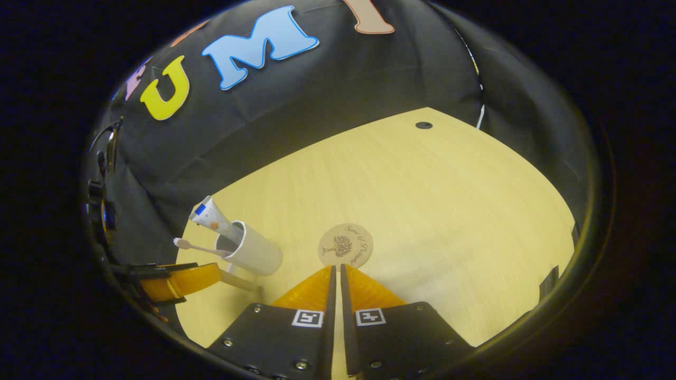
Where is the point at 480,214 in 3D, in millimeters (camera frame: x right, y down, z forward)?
(246, 40, 215)

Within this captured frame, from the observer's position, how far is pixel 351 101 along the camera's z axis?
48.3cm

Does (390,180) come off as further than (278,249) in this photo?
Yes

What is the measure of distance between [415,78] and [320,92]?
0.359 meters

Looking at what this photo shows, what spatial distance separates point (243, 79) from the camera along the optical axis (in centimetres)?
33.3

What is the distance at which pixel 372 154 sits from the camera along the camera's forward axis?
0.429m

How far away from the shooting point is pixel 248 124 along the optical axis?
0.457m

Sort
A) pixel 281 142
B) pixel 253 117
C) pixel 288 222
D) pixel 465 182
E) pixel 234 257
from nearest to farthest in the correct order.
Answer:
pixel 234 257, pixel 465 182, pixel 288 222, pixel 253 117, pixel 281 142

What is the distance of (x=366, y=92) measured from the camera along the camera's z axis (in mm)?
464

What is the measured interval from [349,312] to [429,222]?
0.228 meters

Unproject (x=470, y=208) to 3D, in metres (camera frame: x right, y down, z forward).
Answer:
(0.233, 0.028, 0.232)

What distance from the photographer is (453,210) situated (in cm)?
24.4

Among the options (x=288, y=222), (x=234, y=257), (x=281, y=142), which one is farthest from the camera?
(x=281, y=142)

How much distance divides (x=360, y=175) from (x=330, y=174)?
8.2 cm

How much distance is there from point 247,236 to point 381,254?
0.206 metres

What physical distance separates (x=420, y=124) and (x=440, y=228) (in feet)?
1.340

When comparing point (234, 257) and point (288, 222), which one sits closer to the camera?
point (234, 257)

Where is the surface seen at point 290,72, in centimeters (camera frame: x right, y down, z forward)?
(-14.2, -40.4, 36.0)

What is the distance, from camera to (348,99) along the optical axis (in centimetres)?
47.5

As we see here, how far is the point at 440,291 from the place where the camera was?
0.164m

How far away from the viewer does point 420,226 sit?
0.821 ft

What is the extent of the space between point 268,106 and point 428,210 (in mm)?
533
